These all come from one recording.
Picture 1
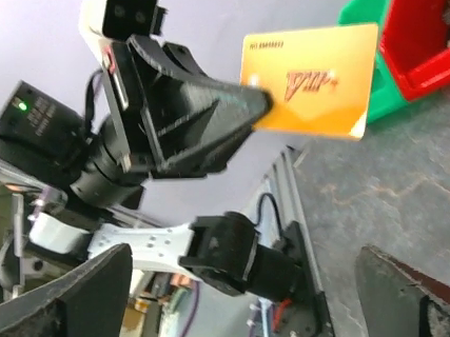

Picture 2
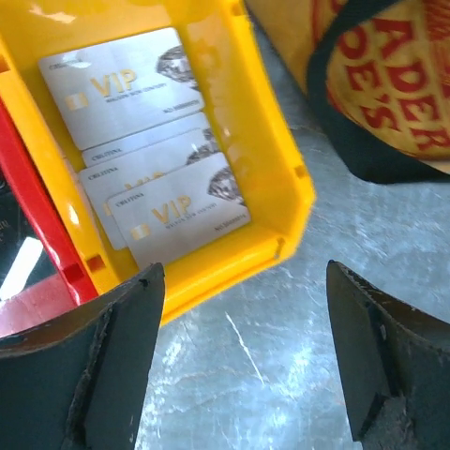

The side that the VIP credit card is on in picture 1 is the right.
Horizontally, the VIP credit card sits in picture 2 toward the left.
